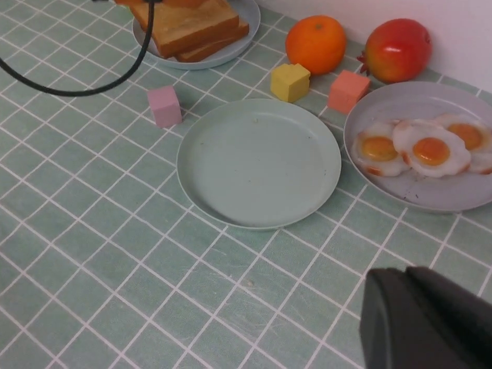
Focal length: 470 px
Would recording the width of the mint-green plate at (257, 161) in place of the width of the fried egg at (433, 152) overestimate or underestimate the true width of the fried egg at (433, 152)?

Overestimate.

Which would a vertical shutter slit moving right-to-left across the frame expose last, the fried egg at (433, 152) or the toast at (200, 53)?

The toast.

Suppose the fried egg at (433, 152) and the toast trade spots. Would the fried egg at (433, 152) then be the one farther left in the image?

Yes.

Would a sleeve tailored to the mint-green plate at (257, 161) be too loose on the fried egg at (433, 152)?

Yes.

